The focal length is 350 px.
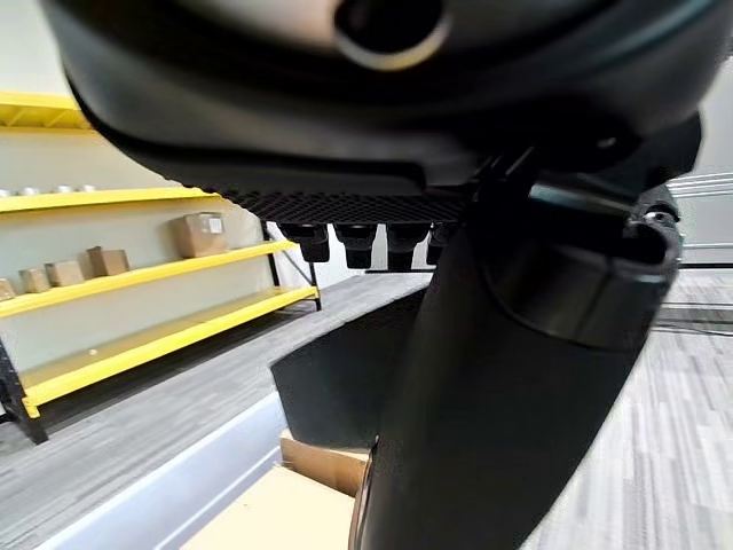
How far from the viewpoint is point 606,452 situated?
86.6 centimetres

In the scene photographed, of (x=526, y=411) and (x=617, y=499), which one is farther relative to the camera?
(x=617, y=499)

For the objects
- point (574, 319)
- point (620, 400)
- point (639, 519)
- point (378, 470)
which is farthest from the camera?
point (620, 400)

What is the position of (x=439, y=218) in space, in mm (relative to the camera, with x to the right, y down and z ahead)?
(13, -17, 79)

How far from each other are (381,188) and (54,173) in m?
1.84

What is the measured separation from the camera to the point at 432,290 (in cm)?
7.5

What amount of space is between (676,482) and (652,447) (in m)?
0.11

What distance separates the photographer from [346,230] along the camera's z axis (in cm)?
12.1

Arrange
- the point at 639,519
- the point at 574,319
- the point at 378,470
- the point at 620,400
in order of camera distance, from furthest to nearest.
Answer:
the point at 620,400, the point at 639,519, the point at 378,470, the point at 574,319

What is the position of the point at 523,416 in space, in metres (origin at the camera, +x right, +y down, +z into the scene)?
(0.027, 0.024, 0.066)

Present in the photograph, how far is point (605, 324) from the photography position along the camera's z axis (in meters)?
0.06

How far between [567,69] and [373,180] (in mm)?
32

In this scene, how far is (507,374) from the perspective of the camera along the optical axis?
6.4cm

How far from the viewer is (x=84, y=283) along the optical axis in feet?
4.59

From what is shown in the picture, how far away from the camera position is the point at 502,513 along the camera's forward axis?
0.247ft

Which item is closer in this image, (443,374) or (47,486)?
(443,374)

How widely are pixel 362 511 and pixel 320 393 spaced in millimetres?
39

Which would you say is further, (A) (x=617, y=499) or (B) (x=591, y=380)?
(A) (x=617, y=499)

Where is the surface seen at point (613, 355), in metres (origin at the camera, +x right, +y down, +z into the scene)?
(0.039, 0.011, 0.058)

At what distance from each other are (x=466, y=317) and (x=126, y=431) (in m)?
1.46

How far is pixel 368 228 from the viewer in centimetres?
11.9

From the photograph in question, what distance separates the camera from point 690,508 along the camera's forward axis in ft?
2.29
